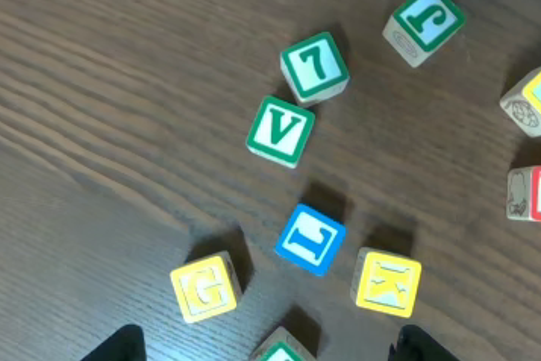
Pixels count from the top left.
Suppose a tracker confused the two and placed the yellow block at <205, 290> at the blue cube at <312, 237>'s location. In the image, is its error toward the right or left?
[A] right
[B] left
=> [A]
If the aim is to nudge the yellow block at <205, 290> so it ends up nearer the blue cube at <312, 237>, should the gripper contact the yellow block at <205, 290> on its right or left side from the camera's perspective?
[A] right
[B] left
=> [B]
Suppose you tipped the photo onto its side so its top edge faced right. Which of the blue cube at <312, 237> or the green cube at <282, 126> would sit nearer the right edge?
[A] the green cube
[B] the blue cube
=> [A]
